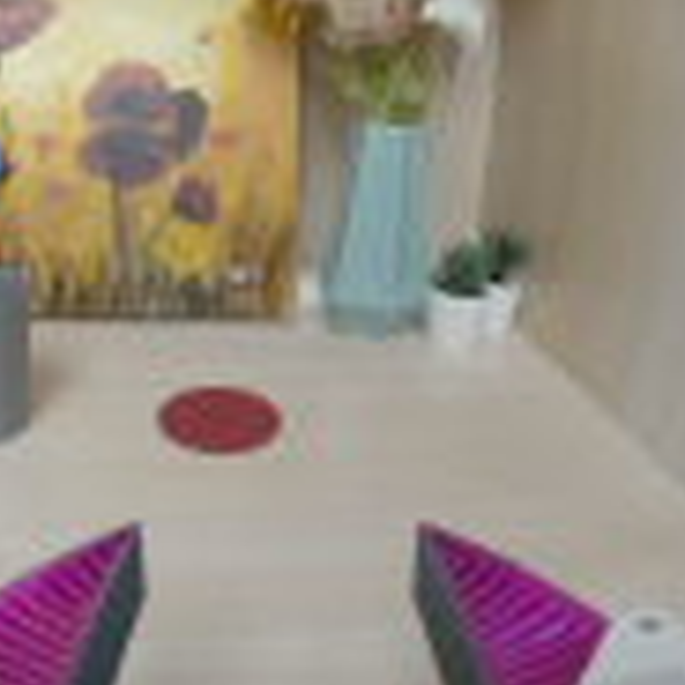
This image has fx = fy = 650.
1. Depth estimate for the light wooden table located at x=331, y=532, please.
37 cm, roughly.
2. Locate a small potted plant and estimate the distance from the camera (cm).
x=480, y=286, 60 cm
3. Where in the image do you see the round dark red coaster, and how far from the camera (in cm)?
x=219, y=413, 48 cm
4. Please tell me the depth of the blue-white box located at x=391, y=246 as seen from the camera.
I can't find the blue-white box in this picture.
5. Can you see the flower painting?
yes
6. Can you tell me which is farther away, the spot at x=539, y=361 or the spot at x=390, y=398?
Probably the spot at x=539, y=361.
